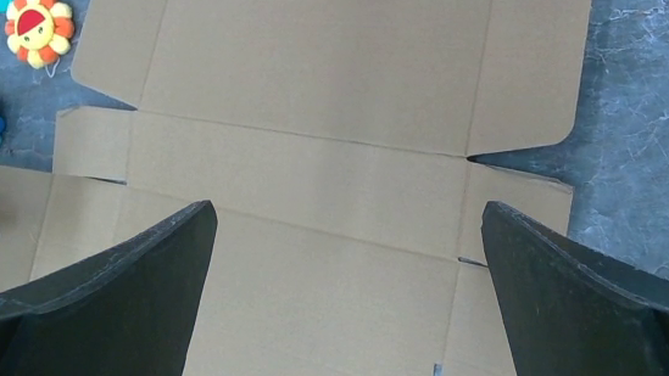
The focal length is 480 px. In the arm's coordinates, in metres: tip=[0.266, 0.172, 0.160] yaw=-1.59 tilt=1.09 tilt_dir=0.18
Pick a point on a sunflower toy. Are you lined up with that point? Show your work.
Sunflower toy: at (40, 26)
Going straight down, the gripper lands at: (435, 222)
Error right in the picture ≈ -0.326 m
Error up in the picture ≈ 0.167 m
Picture right, in the arm's axes = (cos(yaw), sin(yaw)) = (cos(-1.59), sin(-1.59)) = (-0.019, -1.000)
Picture up, in the arm's axes = (-sin(yaw), cos(yaw)) = (1.000, -0.019)
Move = error right × picture right + error up × picture up = -0.326 × (-0.019, -1.000) + 0.167 × (1.000, -0.019) = (0.173, 0.323) m
Goal = tip + move = (0.266, 0.172) + (0.173, 0.323) = (0.439, 0.495) m
Distance to move = √(0.173² + 0.323²) = 0.366 m
Lined up (within 0.02 m)? 0.366 ≥ 0.02, so no
